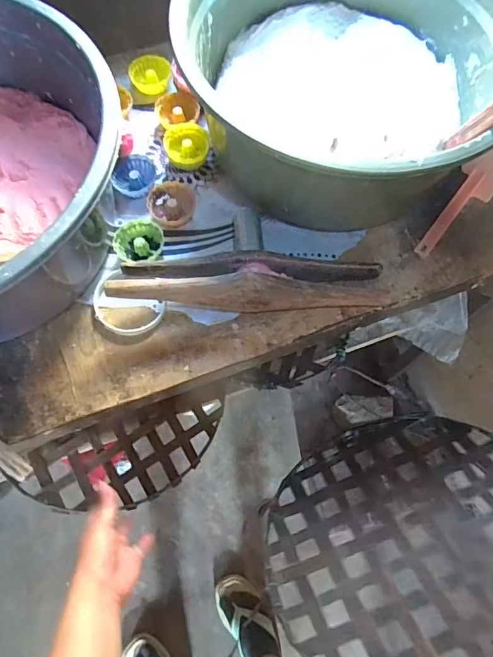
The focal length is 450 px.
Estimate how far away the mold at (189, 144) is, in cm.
62.1
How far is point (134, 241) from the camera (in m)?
0.56
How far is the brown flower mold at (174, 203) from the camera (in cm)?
59.3
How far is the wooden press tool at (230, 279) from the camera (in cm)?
52.6
